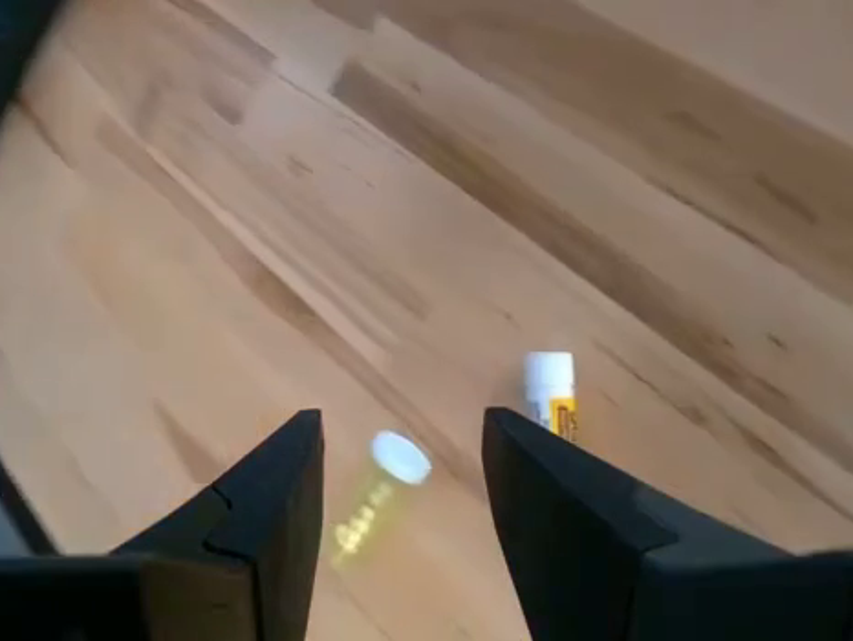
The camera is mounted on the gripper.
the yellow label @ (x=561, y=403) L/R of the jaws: right
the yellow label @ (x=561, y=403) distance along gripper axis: 0.109 metres
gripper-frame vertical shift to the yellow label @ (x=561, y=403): 0.051 metres down
